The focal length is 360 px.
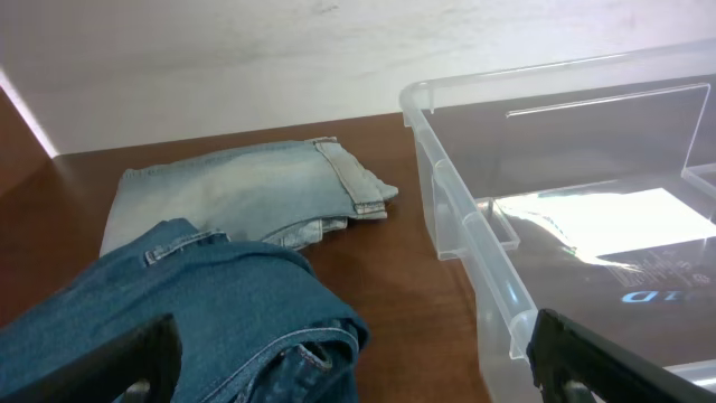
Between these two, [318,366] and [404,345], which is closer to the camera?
[318,366]

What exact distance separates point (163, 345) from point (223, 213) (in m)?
0.29

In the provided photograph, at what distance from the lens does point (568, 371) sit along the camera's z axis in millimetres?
80

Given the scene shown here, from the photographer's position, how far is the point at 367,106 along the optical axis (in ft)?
1.99

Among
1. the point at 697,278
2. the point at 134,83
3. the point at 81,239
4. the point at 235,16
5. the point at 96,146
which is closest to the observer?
the point at 697,278

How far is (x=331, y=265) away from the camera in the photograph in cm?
34.1

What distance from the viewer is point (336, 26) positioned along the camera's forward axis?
531 millimetres

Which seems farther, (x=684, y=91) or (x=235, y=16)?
(x=235, y=16)

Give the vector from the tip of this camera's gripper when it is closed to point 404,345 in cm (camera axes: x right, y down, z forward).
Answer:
(3.3, 7.1, 17.0)

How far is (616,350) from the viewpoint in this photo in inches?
2.74

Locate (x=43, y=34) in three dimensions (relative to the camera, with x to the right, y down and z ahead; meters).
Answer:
(-0.470, -0.249, 0.532)

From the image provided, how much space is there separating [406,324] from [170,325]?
215mm

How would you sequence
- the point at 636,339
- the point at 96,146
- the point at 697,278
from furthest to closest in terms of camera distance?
1. the point at 96,146
2. the point at 697,278
3. the point at 636,339

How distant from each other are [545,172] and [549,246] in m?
0.09

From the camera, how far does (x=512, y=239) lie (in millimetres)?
335

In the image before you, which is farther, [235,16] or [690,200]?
[235,16]

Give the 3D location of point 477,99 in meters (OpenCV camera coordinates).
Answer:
(0.103, -0.092, 0.321)

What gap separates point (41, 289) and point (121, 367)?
1.334 ft

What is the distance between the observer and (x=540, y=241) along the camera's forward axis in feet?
1.09

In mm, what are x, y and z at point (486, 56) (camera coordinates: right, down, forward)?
(194, -226, 559)

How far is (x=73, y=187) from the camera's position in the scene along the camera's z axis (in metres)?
0.54

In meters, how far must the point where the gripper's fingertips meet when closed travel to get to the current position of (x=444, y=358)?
0.18

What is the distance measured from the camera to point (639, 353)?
9.41 inches

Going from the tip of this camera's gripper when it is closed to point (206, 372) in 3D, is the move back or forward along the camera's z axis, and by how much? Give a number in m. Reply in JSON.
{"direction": "forward", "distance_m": 0.089}

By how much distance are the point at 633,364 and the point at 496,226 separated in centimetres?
30.0

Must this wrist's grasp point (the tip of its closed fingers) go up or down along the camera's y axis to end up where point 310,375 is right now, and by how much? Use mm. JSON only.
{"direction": "down", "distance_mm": 54}

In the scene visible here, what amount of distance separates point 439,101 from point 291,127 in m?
0.36
